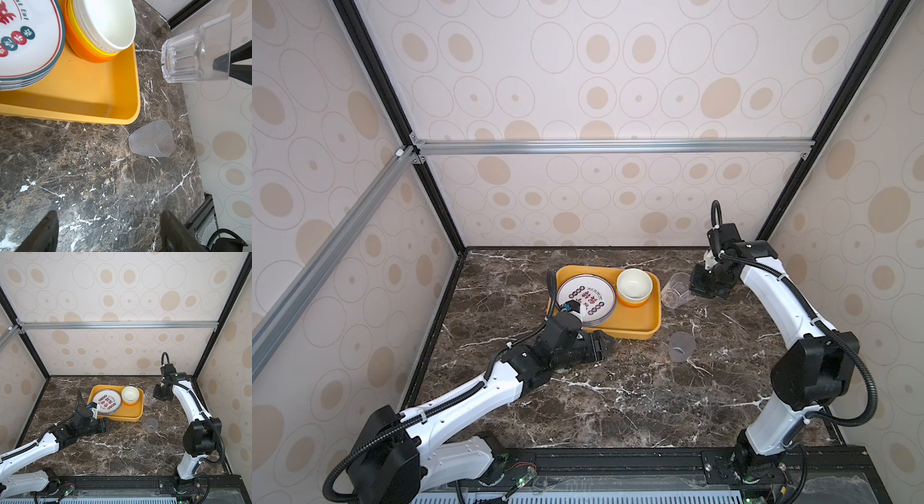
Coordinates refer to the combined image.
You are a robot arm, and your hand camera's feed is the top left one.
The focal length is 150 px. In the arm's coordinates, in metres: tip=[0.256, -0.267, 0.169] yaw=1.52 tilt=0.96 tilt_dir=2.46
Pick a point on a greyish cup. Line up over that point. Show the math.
Greyish cup: pixel (152, 139)
Spot straight below the gripper: (34, 196)
Error right in the picture ≈ 0.184 m
Error up in the picture ≈ 0.090 m
Picture right, in the arm's axes = (cos(yaw), sin(yaw)) = (cos(1.52), sin(1.52)) = (0.051, 0.999)
Picture up, in the arm's axes = (-sin(yaw), cos(yaw)) = (-0.999, 0.051)
Move = error right × picture right + error up × picture up = 0.184 × (0.051, 0.999) + 0.090 × (-0.999, 0.051) = (-0.081, 0.188) m
Goal = tip + move = (0.256, -0.267) + (-0.081, 0.188) = (0.175, -0.079) m
Length of the move = √((-0.081)² + 0.188²) = 0.205 m
Already lined up (within 0.02 m)? 0.205 ≥ 0.02, so no
